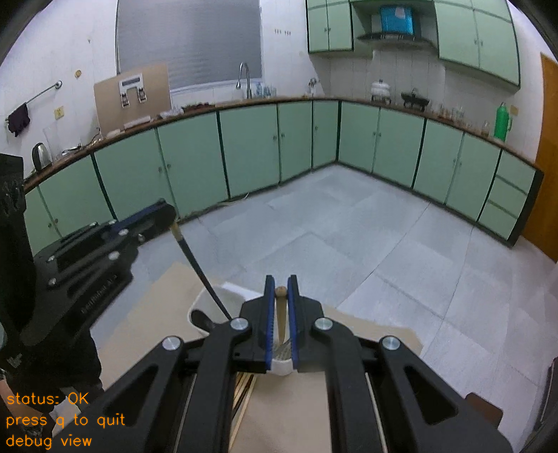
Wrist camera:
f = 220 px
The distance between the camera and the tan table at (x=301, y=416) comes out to 9.0 inches.
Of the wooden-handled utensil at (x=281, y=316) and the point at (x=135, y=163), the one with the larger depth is the point at (x=135, y=163).
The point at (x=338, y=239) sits 52.6 inches from the camera.
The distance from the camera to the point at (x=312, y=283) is 42.0 inches.
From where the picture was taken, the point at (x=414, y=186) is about 68.9 inches away.
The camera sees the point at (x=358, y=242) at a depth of 51.2 inches.
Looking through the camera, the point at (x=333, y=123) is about 81.3 inches away.
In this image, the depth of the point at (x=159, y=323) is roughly 14.2 inches.
